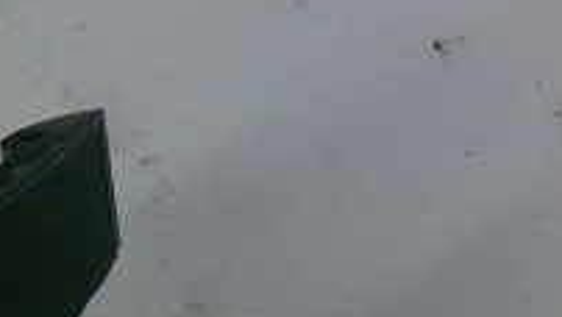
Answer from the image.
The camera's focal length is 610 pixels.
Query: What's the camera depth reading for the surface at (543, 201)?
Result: About 19.8 cm.
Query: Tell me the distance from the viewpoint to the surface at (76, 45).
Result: About 24.0 cm.
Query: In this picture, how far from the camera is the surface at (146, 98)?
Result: About 22.8 cm.
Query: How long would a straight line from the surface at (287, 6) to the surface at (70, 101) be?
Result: About 8.9 cm.
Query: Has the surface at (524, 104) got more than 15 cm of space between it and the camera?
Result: Yes.
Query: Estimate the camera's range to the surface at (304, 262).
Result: About 19.9 cm.
